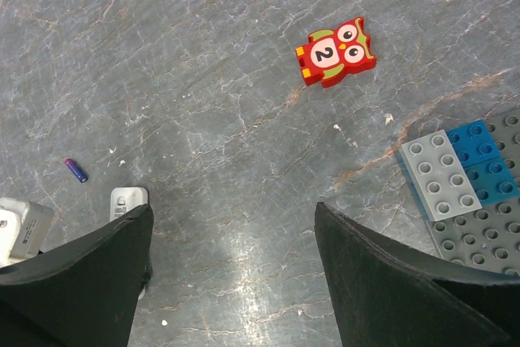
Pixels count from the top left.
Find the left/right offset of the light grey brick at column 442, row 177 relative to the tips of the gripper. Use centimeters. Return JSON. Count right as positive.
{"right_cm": 15.7}
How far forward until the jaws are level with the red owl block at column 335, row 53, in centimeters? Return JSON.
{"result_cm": 20.2}
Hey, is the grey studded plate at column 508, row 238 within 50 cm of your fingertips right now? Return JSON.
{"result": true}
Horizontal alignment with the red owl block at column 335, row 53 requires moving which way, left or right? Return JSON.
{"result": "right"}
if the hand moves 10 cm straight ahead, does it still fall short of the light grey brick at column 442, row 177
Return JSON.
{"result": false}
